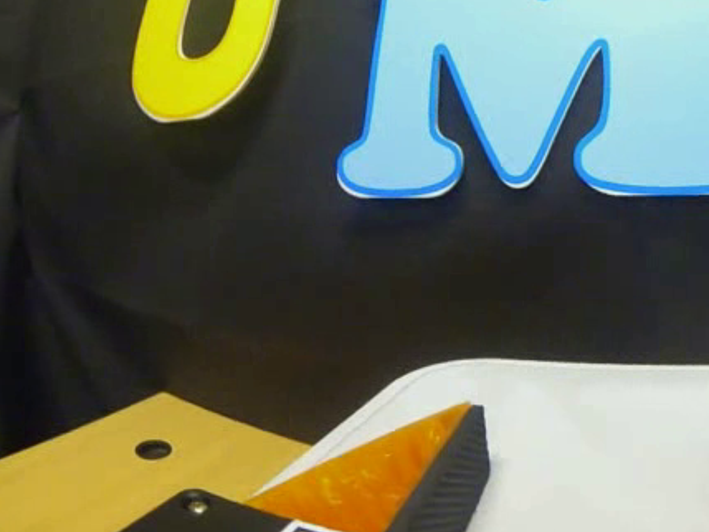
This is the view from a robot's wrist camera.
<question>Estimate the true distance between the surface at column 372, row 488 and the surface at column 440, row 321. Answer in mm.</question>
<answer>roughly 355 mm</answer>
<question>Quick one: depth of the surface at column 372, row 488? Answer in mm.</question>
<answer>roughly 119 mm</answer>
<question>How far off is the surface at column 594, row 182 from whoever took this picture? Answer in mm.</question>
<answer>roughly 349 mm</answer>
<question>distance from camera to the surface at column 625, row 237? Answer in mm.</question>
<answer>roughly 354 mm</answer>
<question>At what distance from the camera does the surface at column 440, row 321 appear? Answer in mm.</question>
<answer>roughly 465 mm</answer>
